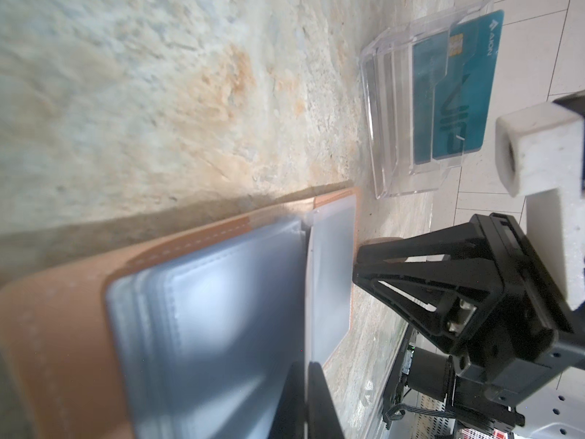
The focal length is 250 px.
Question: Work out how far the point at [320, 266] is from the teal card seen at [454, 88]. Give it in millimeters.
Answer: 161

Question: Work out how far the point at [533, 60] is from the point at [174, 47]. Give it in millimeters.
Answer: 649

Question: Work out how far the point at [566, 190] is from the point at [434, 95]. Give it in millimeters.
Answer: 114

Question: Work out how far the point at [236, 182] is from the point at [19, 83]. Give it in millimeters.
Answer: 48

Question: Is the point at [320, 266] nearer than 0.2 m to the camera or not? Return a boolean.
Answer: True

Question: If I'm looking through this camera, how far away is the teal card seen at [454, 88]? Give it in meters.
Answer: 0.176

